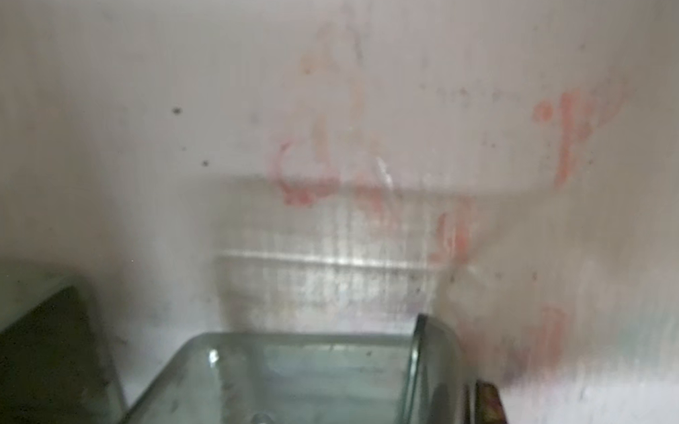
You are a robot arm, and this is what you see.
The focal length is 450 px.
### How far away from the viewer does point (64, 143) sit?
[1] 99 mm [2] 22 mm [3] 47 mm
1

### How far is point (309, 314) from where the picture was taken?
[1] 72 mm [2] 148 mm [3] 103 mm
3

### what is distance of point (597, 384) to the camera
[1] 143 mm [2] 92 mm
2

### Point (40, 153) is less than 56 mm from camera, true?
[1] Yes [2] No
2

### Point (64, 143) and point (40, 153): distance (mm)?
6 mm

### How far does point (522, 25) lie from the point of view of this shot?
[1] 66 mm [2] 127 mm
1

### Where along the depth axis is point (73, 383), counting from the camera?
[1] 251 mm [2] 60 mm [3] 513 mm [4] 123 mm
4

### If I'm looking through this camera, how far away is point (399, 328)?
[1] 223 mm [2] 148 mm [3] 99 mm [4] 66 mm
3

